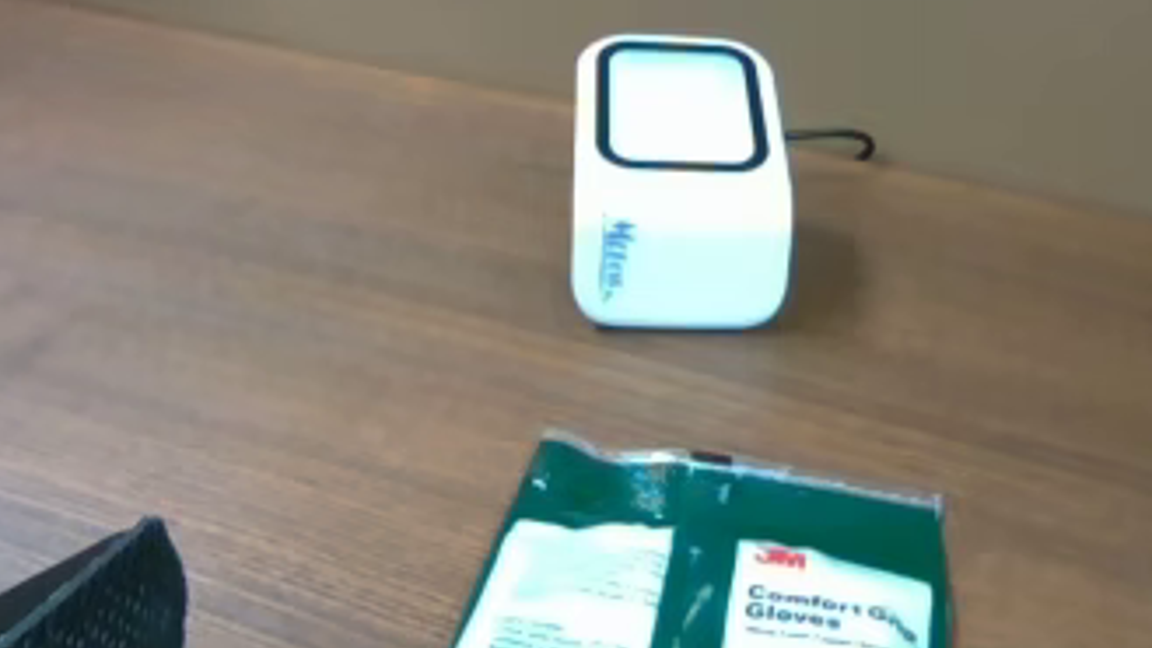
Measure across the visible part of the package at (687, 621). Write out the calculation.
Physical size ≈ 14.1 cm
Endpoints: (463, 621), (950, 621)
Size in pixels = 950 - 463 = 487 px
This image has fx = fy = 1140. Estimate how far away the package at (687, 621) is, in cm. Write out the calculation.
Depth = focal length · physical size / size in pixels = 1140 · 14.1 / 487 = 33.0 cm
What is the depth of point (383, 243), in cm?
51.4
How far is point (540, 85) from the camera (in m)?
0.69
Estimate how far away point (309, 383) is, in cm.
41.7
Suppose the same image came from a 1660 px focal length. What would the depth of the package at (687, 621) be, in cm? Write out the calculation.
Depth = focal length · physical size / size in pixels = 1660 · 14.1 / 487 = 48.1 cm
